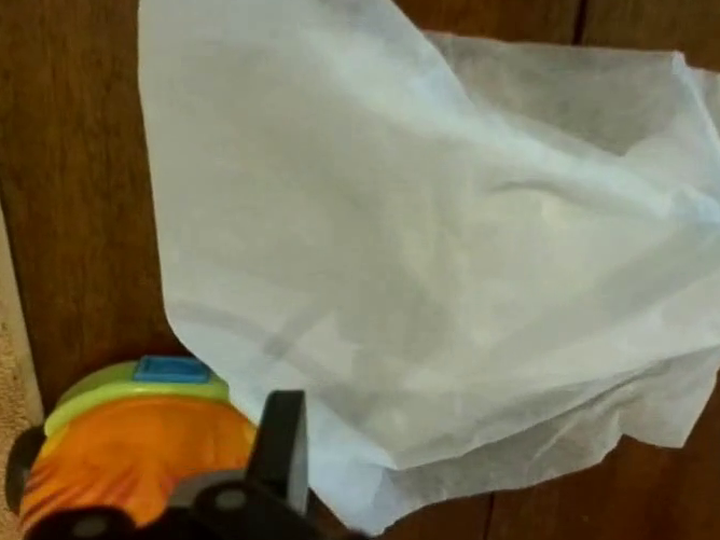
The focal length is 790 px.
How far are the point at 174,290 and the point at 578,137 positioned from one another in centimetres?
13.1

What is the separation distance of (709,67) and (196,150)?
0.154m

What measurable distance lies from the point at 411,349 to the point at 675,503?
4.97 inches

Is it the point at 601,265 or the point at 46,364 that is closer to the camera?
the point at 601,265

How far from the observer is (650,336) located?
0.242 meters

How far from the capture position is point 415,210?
0.775 feet

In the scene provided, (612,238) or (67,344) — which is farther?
(67,344)

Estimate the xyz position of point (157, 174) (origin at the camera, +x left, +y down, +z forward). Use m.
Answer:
(0.060, -0.028, 0.238)

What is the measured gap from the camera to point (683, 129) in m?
0.229

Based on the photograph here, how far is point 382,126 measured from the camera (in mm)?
223

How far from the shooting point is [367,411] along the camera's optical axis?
0.260 meters

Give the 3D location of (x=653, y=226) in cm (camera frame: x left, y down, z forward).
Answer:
(-8.5, -1.2, 22.9)

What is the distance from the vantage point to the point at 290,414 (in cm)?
14.3

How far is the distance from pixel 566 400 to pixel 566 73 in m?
0.106

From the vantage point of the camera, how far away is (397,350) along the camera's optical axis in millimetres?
255

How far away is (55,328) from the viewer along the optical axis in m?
0.255

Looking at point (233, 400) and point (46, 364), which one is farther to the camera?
point (46, 364)
